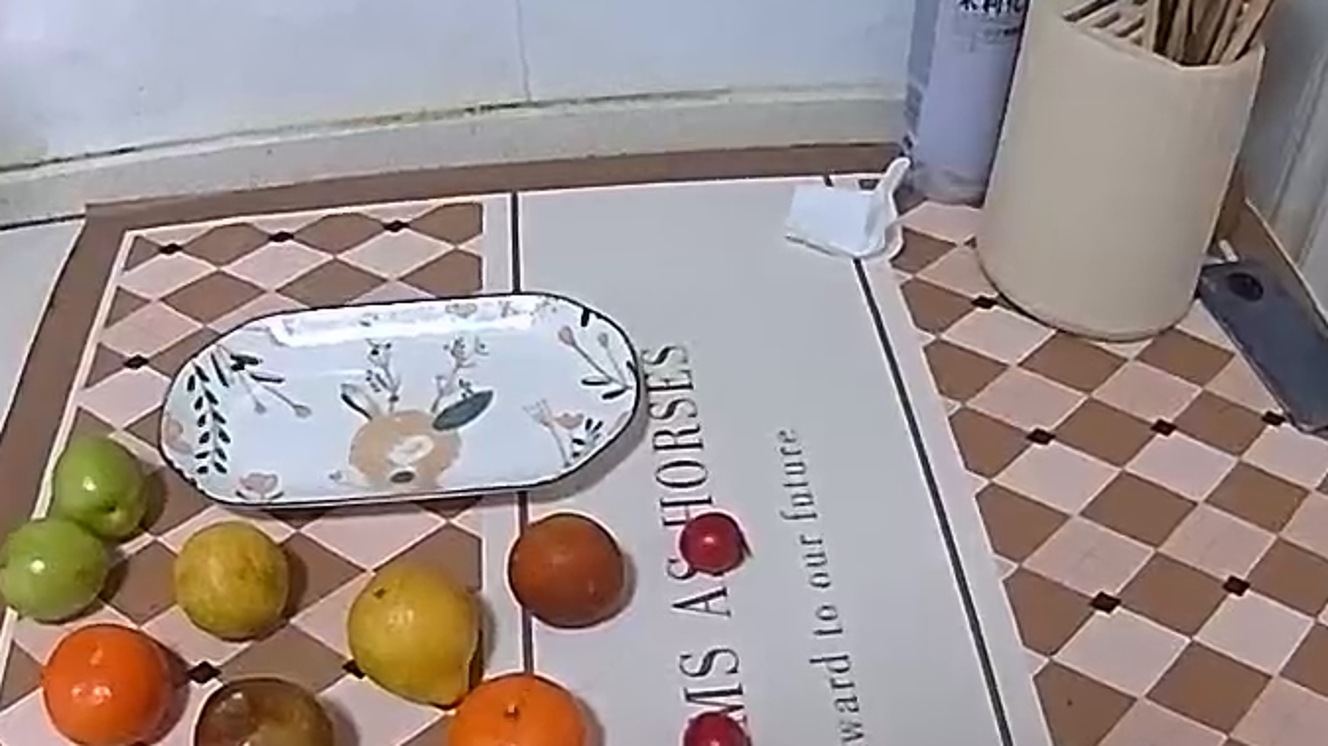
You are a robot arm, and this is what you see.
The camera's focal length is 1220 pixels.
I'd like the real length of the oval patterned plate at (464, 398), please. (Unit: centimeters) 28.0 centimetres
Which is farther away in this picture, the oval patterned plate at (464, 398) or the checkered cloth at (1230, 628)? The oval patterned plate
